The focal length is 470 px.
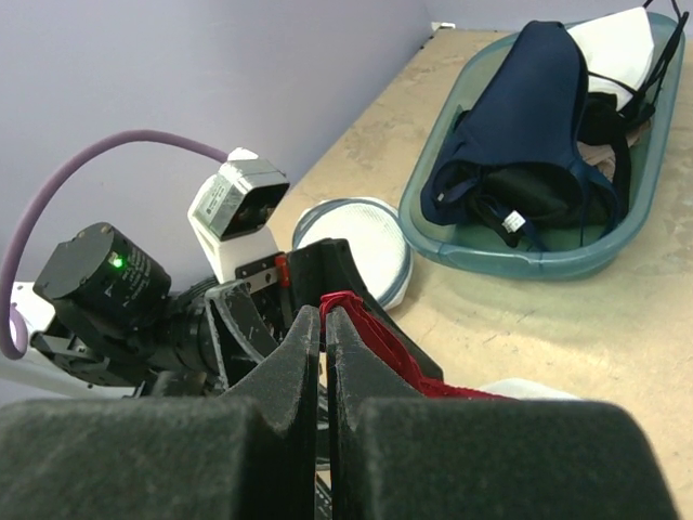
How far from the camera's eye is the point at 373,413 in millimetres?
35

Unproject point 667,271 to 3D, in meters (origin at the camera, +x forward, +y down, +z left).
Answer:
(0.460, 0.011, -0.308)

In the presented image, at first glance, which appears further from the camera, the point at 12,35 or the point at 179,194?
the point at 179,194

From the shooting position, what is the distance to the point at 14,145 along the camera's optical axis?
1.920 ft

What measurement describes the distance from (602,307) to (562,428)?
496 mm

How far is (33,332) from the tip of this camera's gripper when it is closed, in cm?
29.9

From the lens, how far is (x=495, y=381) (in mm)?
471

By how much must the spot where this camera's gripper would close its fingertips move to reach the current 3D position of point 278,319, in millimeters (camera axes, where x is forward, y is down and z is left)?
(153, 20, 36)

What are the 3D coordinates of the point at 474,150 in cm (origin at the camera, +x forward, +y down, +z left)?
(52.4, -12.1, -14.0)

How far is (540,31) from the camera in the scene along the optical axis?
47.3 centimetres

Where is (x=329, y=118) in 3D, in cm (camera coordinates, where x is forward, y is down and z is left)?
(87.3, -26.1, 3.2)

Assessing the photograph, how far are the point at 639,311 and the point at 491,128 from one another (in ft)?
0.763

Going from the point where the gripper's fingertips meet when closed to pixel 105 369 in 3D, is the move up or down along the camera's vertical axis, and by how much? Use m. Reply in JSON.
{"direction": "down", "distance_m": 0.060}

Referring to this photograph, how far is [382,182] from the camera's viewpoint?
2.370 feet

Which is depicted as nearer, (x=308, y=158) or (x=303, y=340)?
(x=303, y=340)

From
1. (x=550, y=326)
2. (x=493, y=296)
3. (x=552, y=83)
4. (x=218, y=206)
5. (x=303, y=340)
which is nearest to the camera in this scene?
(x=303, y=340)

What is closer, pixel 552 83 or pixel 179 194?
pixel 552 83

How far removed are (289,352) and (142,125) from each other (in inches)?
26.60

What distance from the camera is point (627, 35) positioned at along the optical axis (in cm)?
54.4

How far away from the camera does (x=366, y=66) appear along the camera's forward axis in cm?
88.4

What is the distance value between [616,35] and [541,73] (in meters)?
0.177

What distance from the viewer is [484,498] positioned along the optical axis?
0.030 meters

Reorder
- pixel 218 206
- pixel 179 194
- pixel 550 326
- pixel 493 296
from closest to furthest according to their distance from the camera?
pixel 218 206
pixel 550 326
pixel 493 296
pixel 179 194

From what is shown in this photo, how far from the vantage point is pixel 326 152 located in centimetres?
89.6

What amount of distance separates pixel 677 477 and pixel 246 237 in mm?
375

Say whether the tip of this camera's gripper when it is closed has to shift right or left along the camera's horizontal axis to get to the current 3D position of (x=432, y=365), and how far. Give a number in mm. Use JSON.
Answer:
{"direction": "right", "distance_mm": 65}

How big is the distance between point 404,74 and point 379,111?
0.310 feet
